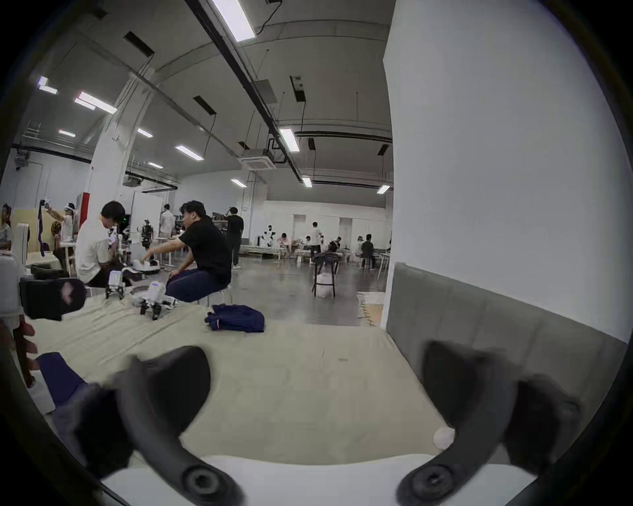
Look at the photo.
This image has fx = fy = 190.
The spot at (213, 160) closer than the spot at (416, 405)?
No
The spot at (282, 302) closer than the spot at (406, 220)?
No
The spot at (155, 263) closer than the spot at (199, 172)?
Yes
